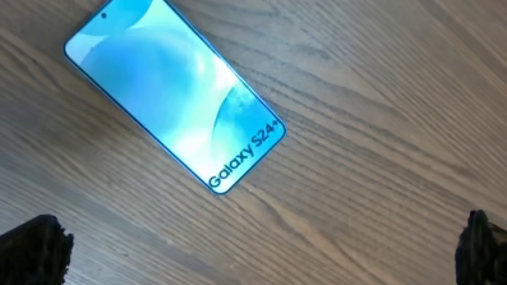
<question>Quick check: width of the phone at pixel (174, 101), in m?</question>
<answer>0.074</answer>
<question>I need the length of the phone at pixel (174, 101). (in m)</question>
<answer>0.156</answer>
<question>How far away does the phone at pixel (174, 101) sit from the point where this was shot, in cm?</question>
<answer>29.6</answer>
